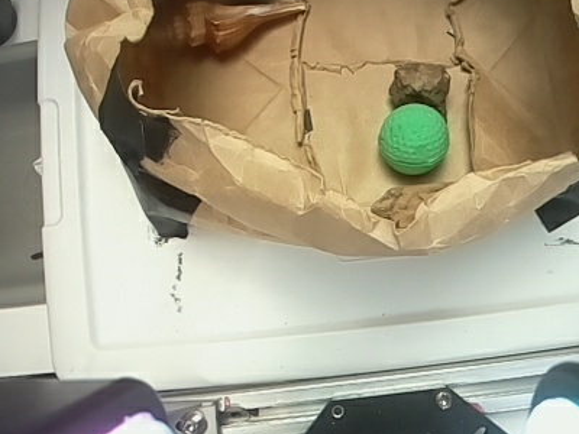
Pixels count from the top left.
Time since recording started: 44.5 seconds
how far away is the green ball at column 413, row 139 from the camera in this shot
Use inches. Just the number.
10.4
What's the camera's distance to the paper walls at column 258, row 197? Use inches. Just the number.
7.1
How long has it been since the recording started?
It has been 44.5 seconds since the recording started.
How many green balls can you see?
Just one
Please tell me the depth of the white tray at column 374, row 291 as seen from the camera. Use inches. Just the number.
11.4
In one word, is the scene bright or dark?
Bright
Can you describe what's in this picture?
A crumpled brown paper container holding a textured green ball, rock-like lumps and a shell-like object sits on a white plastic surface.
